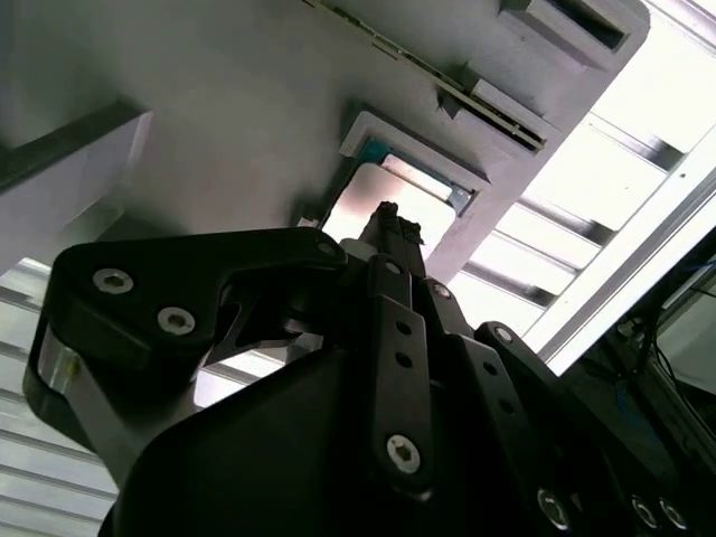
the depth at the spot at (490, 301)? I need it in cm.
22.0 centimeters
distance camera the spot at (638, 206)
I need it in cm.
19.1 centimeters
What is the true 3D distance from the spot at (148, 356) to the spot at (490, 301)? I need it in cm.
18.2 centimeters
I want the one farther from the camera, the spot at (650, 110) or the spot at (148, 356).
The spot at (650, 110)
